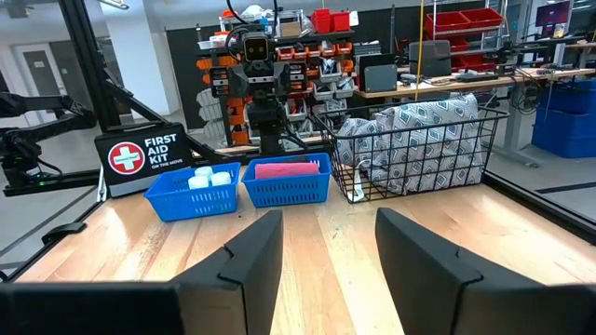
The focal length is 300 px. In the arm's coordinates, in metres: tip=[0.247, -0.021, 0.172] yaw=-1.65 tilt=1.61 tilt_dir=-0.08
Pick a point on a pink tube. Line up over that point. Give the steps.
Pink tube: pixel (285, 169)
Where the gripper would land: below the image
Error right in the image ≈ -0.048 m
Error up in the image ≈ 0.378 m
Image right, in the arm's axes = (cos(yaw), sin(yaw)) = (cos(-1.65), sin(-1.65)) = (-0.079, -0.997)
Image up, in the arm's axes = (-sin(yaw), cos(yaw)) = (0.997, -0.079)
Move = error right × image right + error up × image up = -0.048 × (-0.079, -0.997) + 0.378 × (0.997, -0.079) = (0.381, 0.018) m
New position = tip + move = (0.247, -0.021) + (0.381, 0.018) = (0.628, -0.003) m
Length of the move = √(0.381² + 0.018²) = 0.381 m
Lined up before the move (within 0.02 m)? 0.381 ≥ 0.02, so no
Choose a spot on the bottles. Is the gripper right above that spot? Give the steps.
Bottles: pixel (207, 179)
Where the gripper would land: below the image
Error right in the image ≈ -0.184 m
Error up in the image ≈ 0.389 m
Image right, in the arm's axes = (cos(yaw), sin(yaw)) = (cos(-1.65), sin(-1.65)) = (-0.079, -0.997)
Image up, in the arm's axes = (-sin(yaw), cos(yaw)) = (0.997, -0.079)
Move = error right × image right + error up × image up = -0.184 × (-0.079, -0.997) + 0.389 × (0.997, -0.079) = (0.402, 0.153) m
New position = tip + move = (0.247, -0.021) + (0.402, 0.153) = (0.649, 0.132) m
Length of the move = √(0.402² + 0.153²) = 0.430 m
Lined up (within 0.02 m)? 0.430 ≥ 0.02, so no
